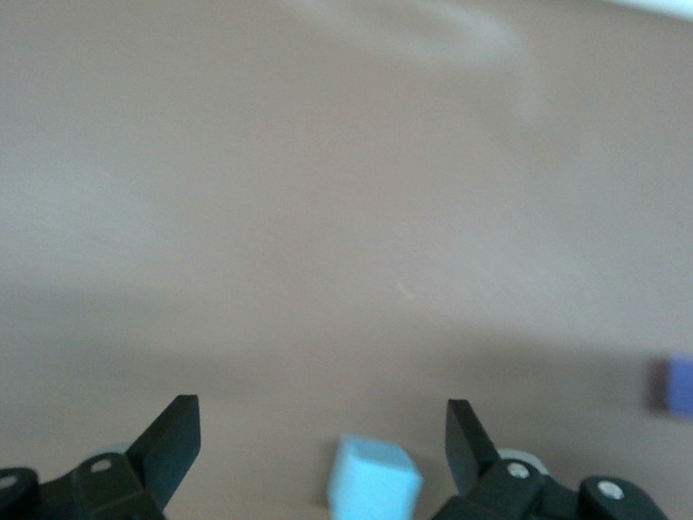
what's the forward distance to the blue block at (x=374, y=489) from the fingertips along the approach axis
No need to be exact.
19cm
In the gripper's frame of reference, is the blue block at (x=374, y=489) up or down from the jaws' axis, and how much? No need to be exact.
down by 15cm
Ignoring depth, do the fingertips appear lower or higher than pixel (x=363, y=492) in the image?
higher
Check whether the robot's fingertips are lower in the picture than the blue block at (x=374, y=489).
no
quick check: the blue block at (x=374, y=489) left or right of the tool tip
right
